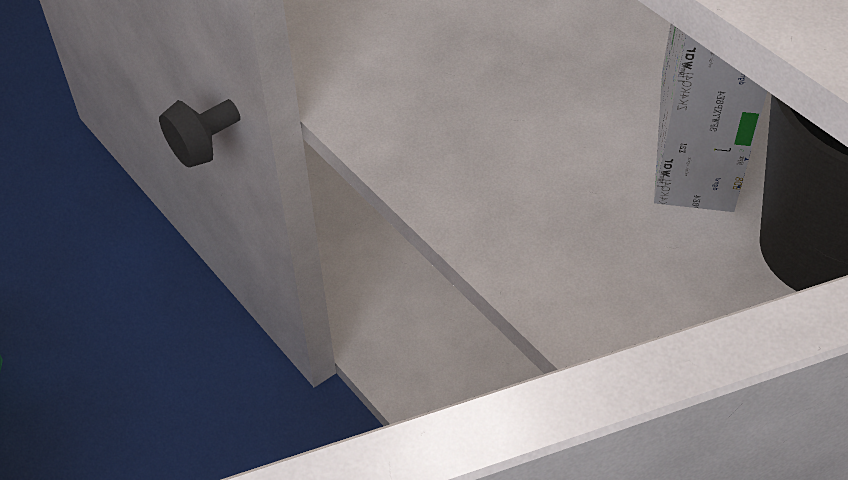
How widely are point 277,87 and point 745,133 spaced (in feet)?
0.570

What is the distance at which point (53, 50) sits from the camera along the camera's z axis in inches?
31.04

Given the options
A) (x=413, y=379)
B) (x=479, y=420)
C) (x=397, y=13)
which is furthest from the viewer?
(x=413, y=379)

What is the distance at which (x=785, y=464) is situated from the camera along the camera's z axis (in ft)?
0.744

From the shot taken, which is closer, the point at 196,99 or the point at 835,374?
the point at 835,374

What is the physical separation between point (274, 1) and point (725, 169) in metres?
0.172

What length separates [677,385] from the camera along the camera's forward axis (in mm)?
195

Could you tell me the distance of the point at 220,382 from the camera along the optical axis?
623 mm

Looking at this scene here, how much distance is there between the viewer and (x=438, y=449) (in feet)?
0.619

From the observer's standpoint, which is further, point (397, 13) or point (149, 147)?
point (149, 147)

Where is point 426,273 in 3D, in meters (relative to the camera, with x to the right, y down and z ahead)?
(0.001, 0.018, 0.652)

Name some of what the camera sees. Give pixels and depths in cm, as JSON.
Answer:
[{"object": "box", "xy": [703, 127], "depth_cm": 41.5}]

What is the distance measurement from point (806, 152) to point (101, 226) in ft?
1.457

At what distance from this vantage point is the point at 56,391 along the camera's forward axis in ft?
2.038

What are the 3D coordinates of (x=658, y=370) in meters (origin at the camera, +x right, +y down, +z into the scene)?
(0.038, 0.021, 0.197)

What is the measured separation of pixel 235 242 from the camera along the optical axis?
0.596 m

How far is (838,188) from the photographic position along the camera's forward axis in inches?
14.47

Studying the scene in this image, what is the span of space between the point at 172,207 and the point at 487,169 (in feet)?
0.857
